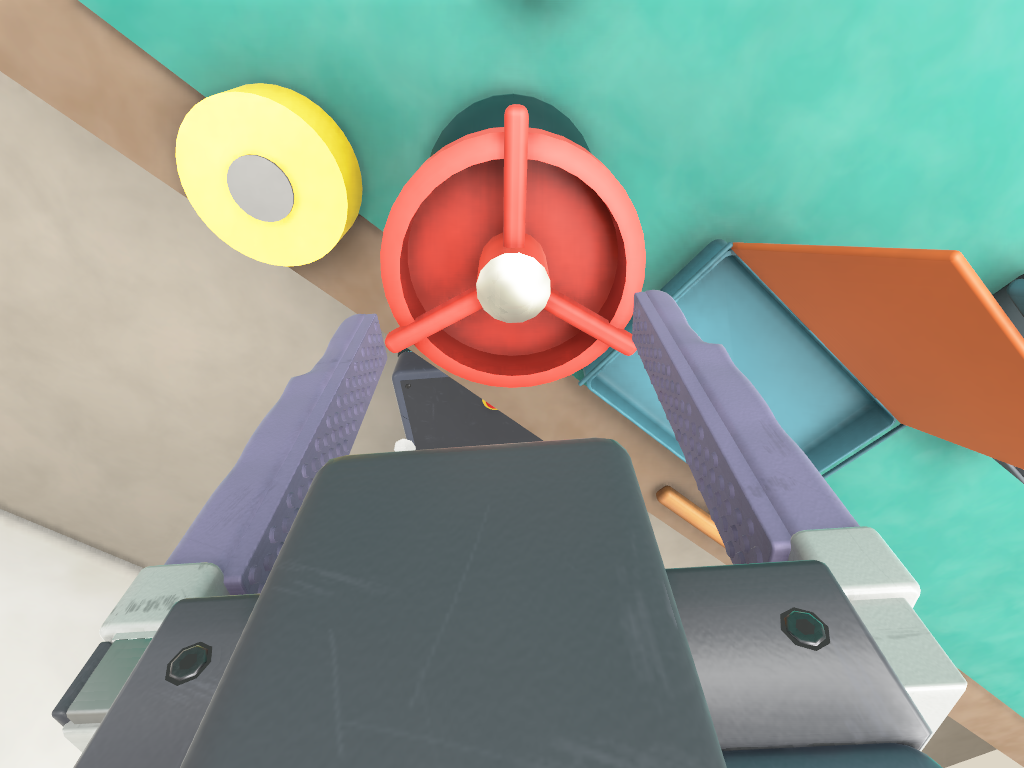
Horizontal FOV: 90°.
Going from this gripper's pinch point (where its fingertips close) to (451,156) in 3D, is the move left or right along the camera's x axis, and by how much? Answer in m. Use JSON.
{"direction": "left", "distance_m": 0.019}

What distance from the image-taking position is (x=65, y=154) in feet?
3.284

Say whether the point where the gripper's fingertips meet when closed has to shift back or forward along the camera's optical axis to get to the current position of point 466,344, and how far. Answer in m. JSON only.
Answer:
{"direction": "forward", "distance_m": 0.069}

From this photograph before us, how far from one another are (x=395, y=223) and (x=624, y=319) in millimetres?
97

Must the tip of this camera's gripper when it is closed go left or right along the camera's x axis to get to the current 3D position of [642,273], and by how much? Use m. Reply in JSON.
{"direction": "right", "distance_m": 0.053}

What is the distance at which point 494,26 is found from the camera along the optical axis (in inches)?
11.73

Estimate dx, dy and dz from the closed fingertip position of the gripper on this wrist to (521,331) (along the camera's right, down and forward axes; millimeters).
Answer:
(6, -5, 66)

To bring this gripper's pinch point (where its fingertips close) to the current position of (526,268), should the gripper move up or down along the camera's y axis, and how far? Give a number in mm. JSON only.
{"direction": "up", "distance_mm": 23}

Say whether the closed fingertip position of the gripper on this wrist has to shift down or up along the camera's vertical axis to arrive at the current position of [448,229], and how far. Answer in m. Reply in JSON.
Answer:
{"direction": "up", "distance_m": 0.044}

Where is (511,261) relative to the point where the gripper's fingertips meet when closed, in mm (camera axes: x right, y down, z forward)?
(2, -25, 18)

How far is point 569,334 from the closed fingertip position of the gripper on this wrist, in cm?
7.3

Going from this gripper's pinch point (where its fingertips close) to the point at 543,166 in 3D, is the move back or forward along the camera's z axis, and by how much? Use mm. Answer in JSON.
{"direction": "forward", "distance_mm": 29}

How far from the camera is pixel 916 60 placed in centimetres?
30.8

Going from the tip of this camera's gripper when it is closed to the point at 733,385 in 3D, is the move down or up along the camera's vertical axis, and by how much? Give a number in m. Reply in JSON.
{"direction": "down", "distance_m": 0.019}

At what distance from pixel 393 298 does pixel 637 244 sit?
0.097 metres

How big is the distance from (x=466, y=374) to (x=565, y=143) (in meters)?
0.099

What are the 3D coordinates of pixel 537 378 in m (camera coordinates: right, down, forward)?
(0.011, -0.002, 0.226)

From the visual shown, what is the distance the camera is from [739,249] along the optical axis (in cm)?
32.9

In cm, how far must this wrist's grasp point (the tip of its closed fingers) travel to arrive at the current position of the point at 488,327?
6.6

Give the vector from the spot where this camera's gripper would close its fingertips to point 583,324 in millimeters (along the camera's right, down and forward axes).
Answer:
(30, -5, 40)
